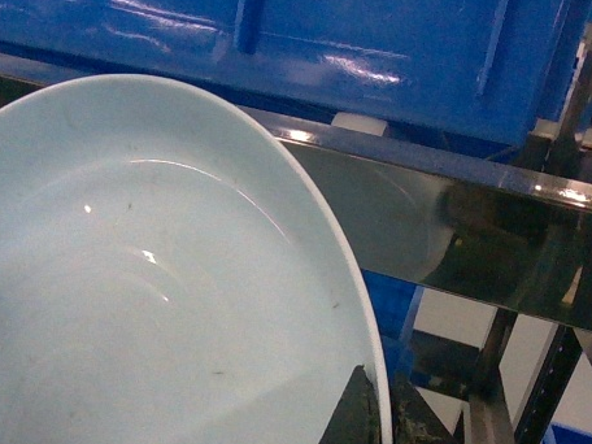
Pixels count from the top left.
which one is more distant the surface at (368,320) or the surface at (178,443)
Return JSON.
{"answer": "surface at (178,443)"}
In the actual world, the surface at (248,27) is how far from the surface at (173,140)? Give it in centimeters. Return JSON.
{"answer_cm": 10}
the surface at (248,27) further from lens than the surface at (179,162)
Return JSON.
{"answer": true}
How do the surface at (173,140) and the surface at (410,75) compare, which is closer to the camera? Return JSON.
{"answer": "surface at (173,140)"}
